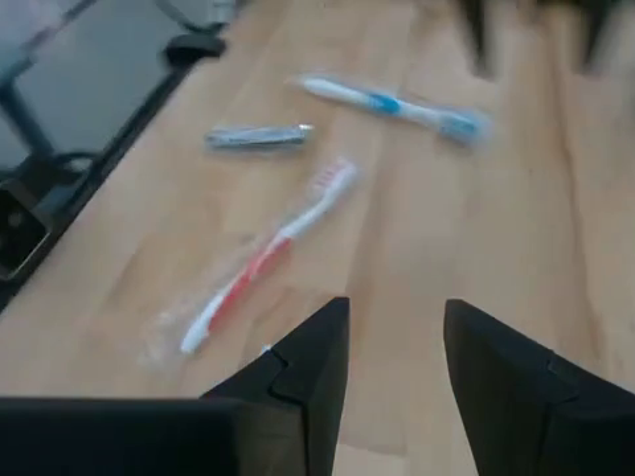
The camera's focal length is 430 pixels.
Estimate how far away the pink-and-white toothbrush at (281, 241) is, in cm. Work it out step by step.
True span ≈ 16.3 cm
Edge pixels: (185, 352), (350, 162)
Span in the image = √((350 − 185)² + (352 − 162)²) = 252 px
Distance = focal length × true span ÷ span in the image = 430 × 16.3 ÷ 252 = 27.8 cm
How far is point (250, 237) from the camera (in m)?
0.275
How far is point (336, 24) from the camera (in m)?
0.440
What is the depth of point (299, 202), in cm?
29.1
